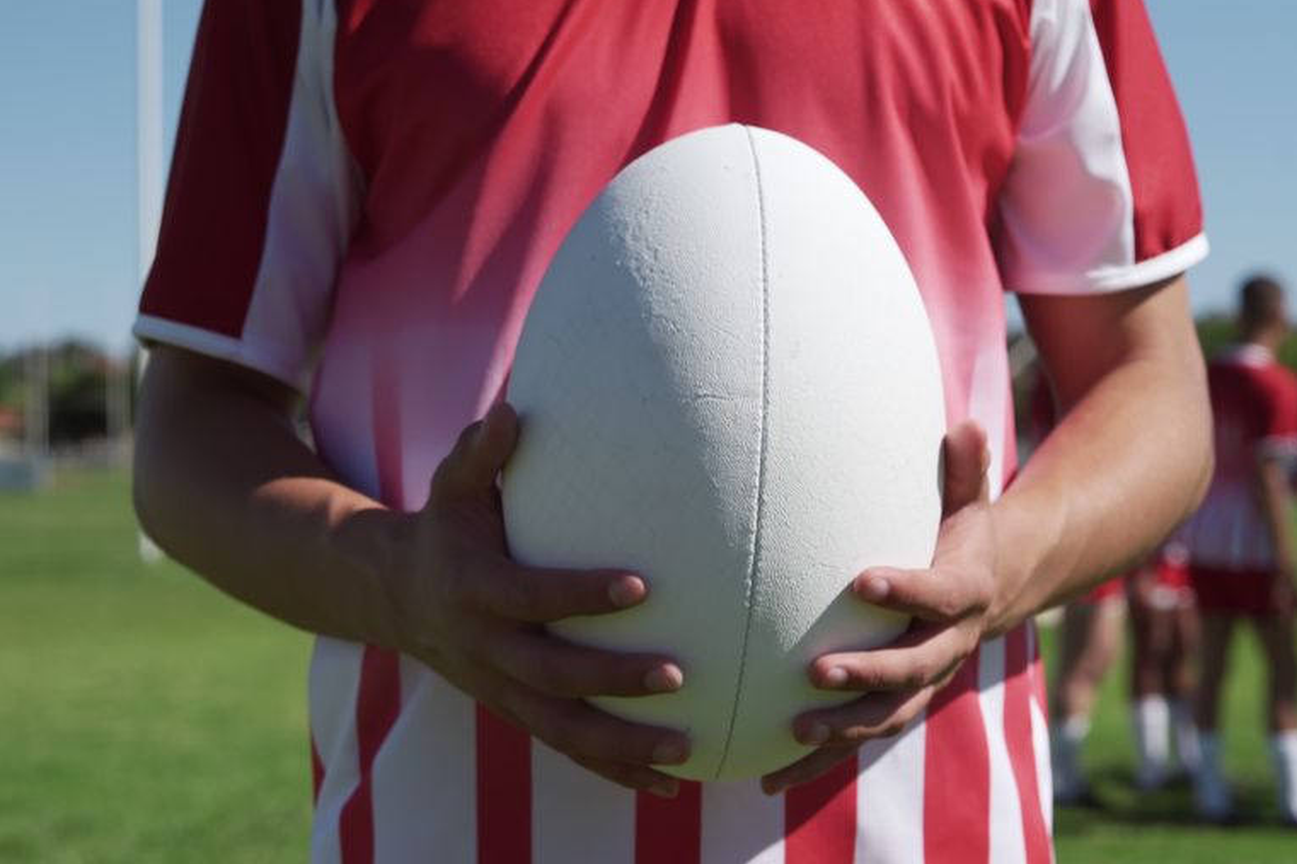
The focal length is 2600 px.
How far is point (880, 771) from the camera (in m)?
1.250
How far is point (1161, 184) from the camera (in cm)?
132.4
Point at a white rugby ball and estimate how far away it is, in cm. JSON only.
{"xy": [728, 428], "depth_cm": 111.1}
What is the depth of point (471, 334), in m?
1.231
